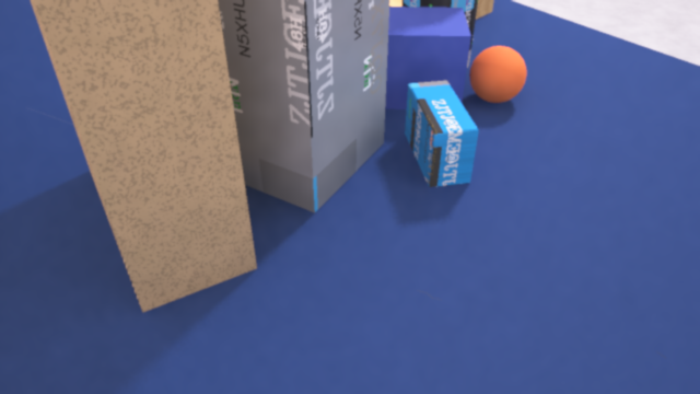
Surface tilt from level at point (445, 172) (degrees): 90 degrees
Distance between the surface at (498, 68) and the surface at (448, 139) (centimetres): 10 centimeters
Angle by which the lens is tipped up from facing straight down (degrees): 51 degrees
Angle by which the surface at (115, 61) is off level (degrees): 90 degrees
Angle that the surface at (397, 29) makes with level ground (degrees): 0 degrees
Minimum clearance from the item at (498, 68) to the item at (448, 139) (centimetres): 4 centimeters
